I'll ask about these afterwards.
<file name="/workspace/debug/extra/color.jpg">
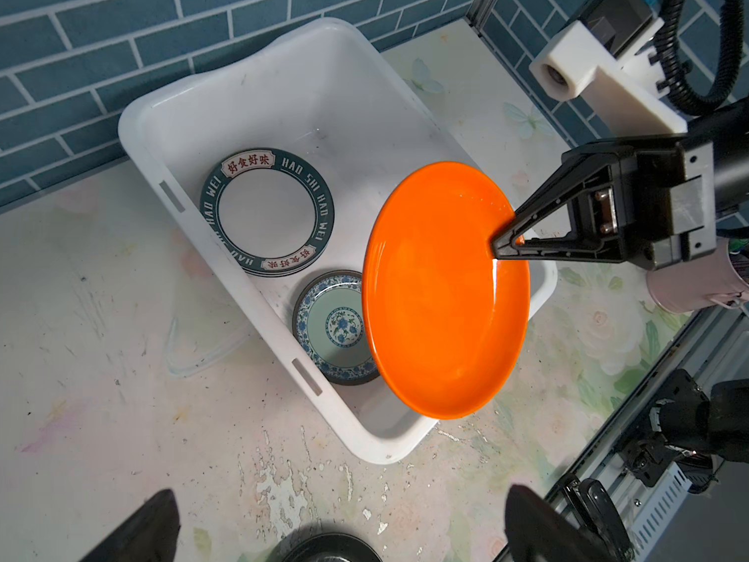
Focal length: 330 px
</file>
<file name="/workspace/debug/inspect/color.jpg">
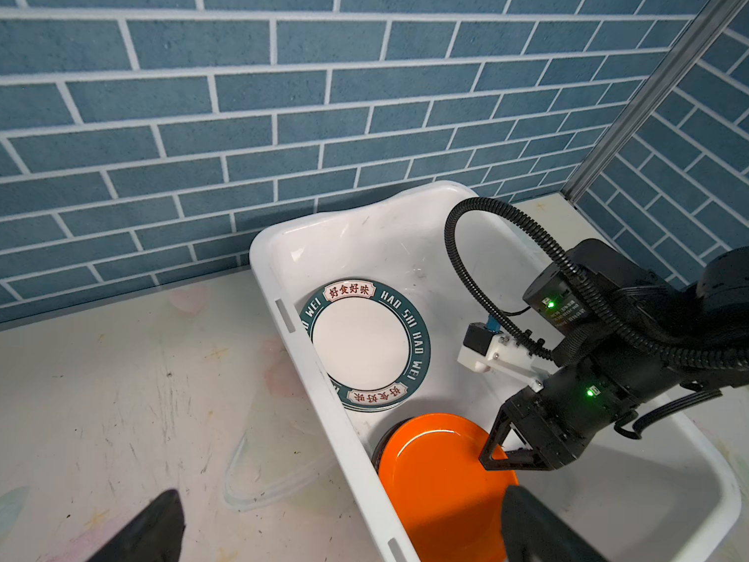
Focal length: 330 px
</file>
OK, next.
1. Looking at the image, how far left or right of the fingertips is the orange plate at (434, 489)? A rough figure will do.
Estimate: 0.11 meters to the right.
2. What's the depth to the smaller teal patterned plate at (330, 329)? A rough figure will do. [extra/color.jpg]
About 0.46 meters from the camera.
